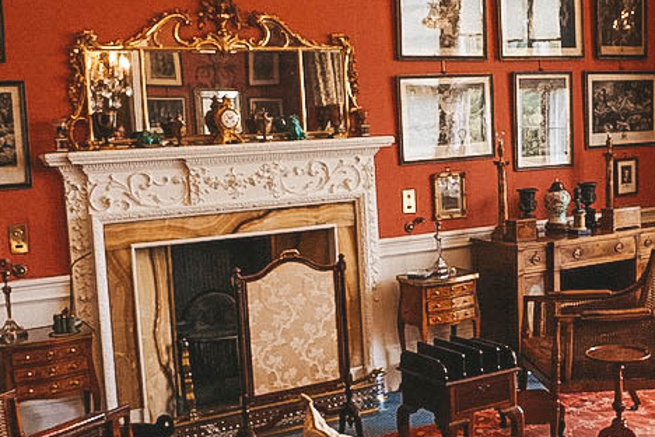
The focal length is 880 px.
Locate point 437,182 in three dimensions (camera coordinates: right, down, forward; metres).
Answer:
(0.81, -0.26, 6.37)

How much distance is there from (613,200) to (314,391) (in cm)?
339

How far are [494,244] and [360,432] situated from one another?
197 centimetres

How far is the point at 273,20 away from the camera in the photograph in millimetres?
5703

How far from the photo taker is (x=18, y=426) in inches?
148

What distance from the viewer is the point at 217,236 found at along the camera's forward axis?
5.59 metres

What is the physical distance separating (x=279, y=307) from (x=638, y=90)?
4.03 m

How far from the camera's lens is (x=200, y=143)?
18.0 feet

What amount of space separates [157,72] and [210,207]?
34.6 inches

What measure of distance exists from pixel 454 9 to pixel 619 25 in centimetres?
167

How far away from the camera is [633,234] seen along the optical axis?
254 inches

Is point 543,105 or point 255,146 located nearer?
point 255,146

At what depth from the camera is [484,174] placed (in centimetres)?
658

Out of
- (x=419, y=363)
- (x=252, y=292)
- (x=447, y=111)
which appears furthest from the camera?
(x=447, y=111)

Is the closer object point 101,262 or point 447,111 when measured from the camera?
point 101,262

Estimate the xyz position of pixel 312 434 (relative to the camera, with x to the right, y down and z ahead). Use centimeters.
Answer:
(-4, 59, 242)

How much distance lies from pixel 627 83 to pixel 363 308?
3.08 metres

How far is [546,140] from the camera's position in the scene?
678 cm

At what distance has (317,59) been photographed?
585 centimetres

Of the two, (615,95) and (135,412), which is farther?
(615,95)

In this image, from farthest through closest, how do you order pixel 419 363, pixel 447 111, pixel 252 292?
pixel 447 111
pixel 252 292
pixel 419 363

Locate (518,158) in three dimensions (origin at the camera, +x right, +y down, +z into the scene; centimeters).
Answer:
(149, -46, 669)

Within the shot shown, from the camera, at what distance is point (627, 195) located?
722cm
